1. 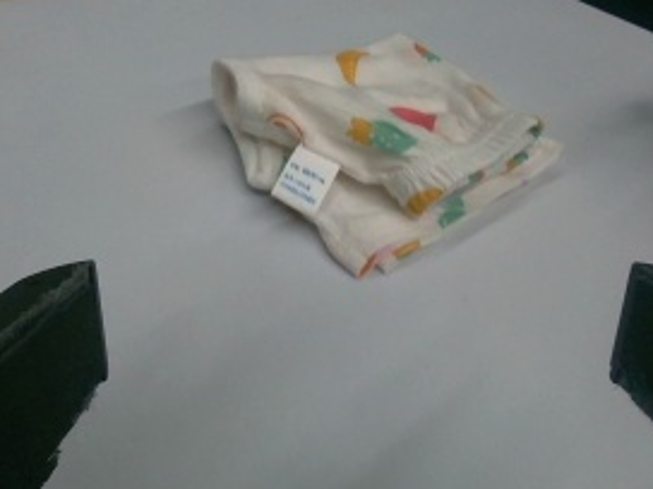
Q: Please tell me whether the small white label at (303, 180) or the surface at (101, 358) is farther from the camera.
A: the small white label at (303, 180)
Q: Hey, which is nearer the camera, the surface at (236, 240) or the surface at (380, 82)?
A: the surface at (236, 240)
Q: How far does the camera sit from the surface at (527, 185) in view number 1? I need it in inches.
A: around 10.9 inches
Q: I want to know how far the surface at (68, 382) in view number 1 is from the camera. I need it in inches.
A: around 2.8 inches
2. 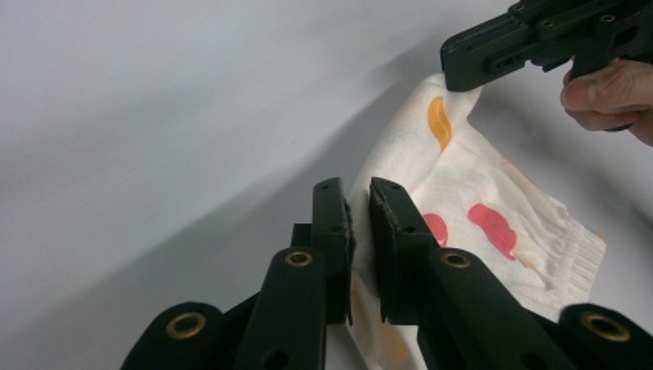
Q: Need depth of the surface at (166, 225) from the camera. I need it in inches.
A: around 4.4 inches
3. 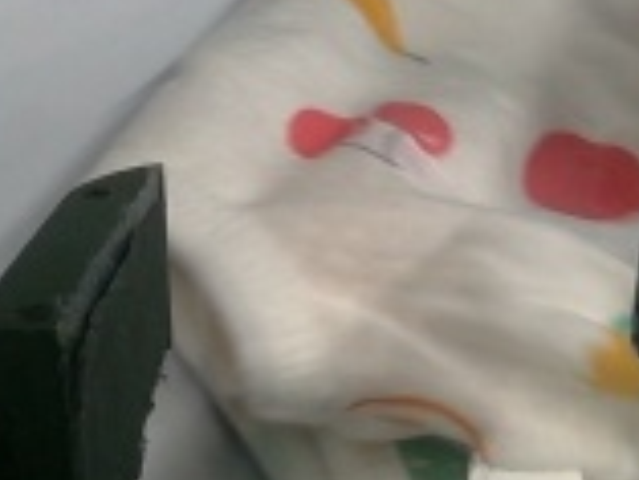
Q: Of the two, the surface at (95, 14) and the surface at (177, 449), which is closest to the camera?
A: the surface at (177, 449)
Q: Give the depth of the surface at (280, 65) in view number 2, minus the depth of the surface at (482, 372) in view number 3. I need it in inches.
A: 1.8 inches
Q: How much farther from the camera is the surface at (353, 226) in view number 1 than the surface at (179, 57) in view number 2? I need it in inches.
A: 3.3 inches
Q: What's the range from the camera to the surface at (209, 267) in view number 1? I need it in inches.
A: around 7.8 inches
